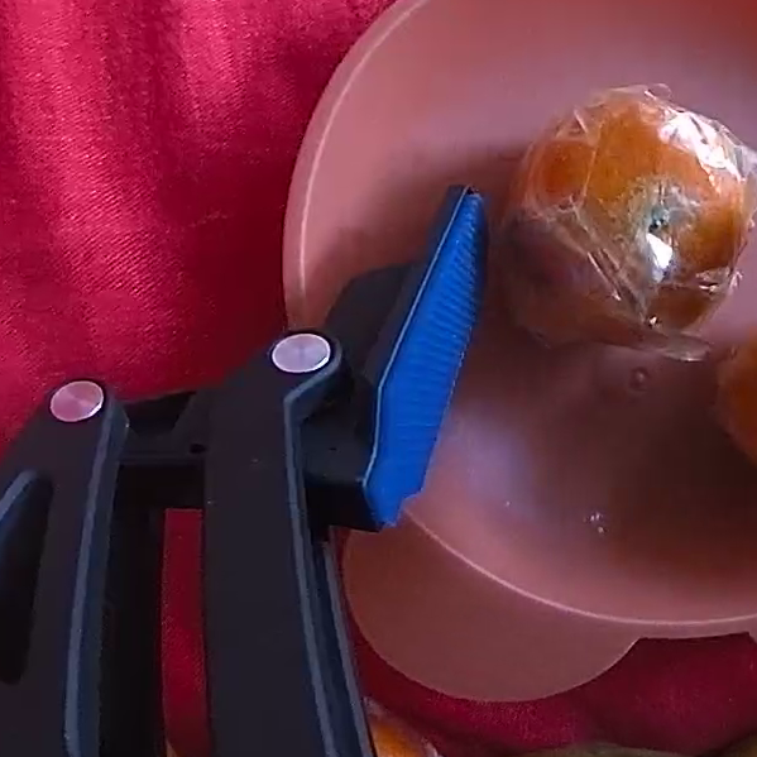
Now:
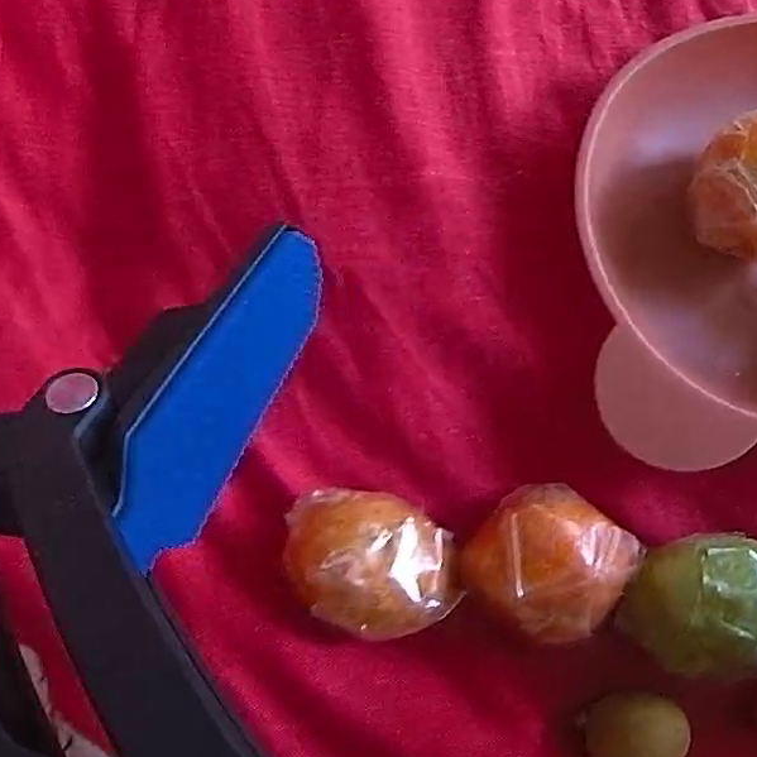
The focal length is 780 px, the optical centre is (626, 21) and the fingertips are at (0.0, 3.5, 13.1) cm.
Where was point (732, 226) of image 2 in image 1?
[569, 312]
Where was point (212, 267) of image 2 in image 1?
out of view
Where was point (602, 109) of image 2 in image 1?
[339, 90]
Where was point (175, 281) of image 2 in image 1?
out of view
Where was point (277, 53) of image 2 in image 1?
out of view
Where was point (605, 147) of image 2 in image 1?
[349, 157]
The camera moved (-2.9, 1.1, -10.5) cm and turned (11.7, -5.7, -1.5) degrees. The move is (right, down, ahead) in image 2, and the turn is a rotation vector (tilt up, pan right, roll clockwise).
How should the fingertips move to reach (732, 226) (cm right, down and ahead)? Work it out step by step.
In image 1: (569, 312)
Lens distortion: large, but it mostly cancels out here
With the camera's turn undone = (569, 312) rotated by (-11.7, 5.7, 1.5) degrees = (634, 509)
Parallax in y = 509 - 226 = 283 px
Pixels from centre = 509 - 21 = 488 px
Depth = (focal length × move down - pixels from centre × move ahead) / parallax = (780 × 1.1 - 488 × (-10.5)) / 283 = (858 - (-5124)) / 283 = 5982 / 283 = 21.1 cm
Right of the camera ≈ 3.0 cm
Down from the camera ≈ 5.7 cm
Offset = (right, down, depth) - fingertips = (3.0, 5.7, 21.1) - (0.0, 3.5, 13.1) = (3.0, 2.2, 8.0) cm
Between the fingers? no
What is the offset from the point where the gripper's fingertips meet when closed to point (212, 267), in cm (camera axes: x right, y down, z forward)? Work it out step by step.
In image 1: out of view, so can't triangulate
Estimated depth ≈ 17.6 cm
Right of the camera ≈ -10.8 cm
Down from the camera ≈ 6.4 cm
Offset = (right, down, depth) - fingertips = (-10.8, 6.4, 17.6) - (0.0, 3.5, 13.1) = (-10.8, 2.9, 4.5) cm
Between the fingers? no
